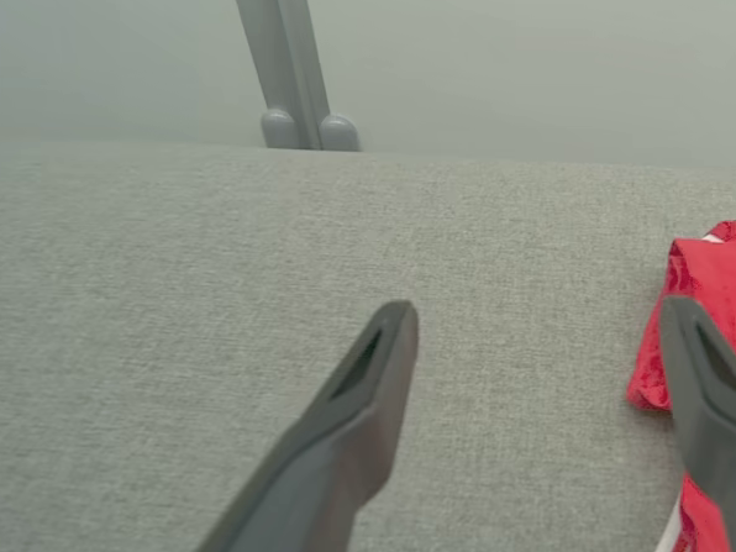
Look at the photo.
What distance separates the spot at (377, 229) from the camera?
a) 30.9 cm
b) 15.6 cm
a) 30.9 cm
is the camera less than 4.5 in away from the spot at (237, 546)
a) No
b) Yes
b) Yes
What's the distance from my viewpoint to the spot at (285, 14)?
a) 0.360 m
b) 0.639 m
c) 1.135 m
b) 0.639 m
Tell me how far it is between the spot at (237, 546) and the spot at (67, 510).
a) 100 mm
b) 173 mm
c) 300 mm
b) 173 mm
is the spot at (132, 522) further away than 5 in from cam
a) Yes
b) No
a) Yes
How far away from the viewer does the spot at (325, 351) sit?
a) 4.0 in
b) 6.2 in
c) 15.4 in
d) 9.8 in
d) 9.8 in
